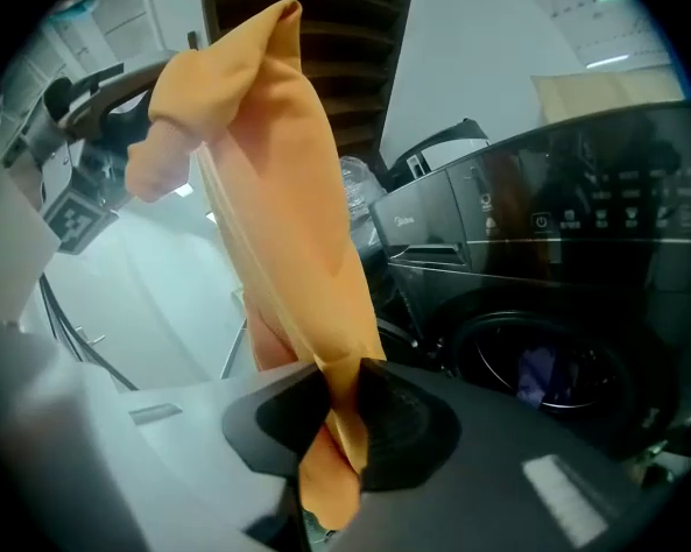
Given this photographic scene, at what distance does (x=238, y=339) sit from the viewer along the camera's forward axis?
7.746ft

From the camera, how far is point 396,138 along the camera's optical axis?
1.205m

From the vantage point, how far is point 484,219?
0.476 ft

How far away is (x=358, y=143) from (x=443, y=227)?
1538 mm

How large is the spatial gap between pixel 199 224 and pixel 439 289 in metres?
3.929

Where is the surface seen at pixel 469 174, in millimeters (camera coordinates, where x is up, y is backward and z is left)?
(100, -135, -120)

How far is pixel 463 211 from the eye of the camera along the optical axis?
0.161 m

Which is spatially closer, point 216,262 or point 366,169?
point 366,169

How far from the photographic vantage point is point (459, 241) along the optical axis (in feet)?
0.609

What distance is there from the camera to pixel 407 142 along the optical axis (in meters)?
1.166

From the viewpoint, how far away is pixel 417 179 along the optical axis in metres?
0.196

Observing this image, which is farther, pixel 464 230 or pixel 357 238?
pixel 357 238

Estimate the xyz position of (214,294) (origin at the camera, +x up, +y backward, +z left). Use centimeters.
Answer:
(-28.8, -243.6, 209.1)

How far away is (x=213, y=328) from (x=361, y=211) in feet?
7.742

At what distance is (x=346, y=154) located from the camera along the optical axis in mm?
1403

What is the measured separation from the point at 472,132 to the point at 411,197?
0.878 metres

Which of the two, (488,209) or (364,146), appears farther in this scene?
(364,146)

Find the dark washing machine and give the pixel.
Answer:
(561,276)
